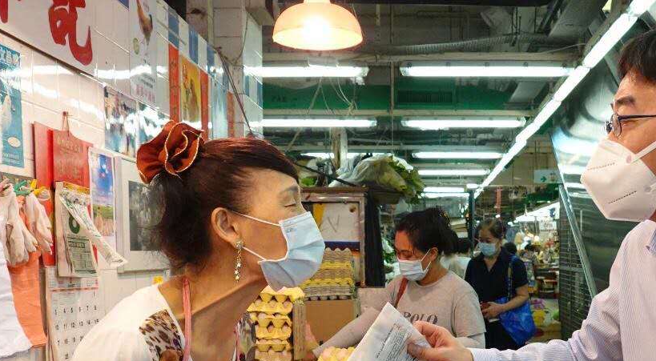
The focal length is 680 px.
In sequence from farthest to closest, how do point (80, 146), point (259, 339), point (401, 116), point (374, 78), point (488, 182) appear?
point (488, 182) → point (374, 78) → point (401, 116) → point (259, 339) → point (80, 146)

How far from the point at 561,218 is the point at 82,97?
33.6ft

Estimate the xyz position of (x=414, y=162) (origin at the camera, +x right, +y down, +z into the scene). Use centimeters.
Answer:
(259, -52, 2005)

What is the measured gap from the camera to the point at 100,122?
3.91m

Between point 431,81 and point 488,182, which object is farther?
point 488,182

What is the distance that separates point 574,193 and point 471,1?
12.4ft

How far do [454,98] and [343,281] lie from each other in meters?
8.93

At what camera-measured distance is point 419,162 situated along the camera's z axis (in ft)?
66.3

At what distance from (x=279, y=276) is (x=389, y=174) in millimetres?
5341

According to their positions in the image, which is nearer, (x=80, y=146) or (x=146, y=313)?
(x=146, y=313)

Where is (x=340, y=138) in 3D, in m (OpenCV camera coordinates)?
(0.27, -0.82, 13.48)

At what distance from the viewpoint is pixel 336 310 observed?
5.58 metres

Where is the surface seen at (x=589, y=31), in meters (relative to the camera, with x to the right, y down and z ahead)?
(3.60, -2.06, 9.14)

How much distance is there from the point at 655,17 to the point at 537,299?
7504mm

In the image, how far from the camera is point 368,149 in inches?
690

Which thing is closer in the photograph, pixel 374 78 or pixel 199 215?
pixel 199 215

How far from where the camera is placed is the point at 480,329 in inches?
163

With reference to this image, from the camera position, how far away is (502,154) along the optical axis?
686 inches

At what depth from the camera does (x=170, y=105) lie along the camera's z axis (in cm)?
503

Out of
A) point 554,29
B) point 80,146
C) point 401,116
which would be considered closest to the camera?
point 80,146

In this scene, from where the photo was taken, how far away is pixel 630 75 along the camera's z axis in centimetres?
172

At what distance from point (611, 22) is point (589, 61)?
0.94 m

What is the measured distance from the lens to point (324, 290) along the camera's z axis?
5.66 m
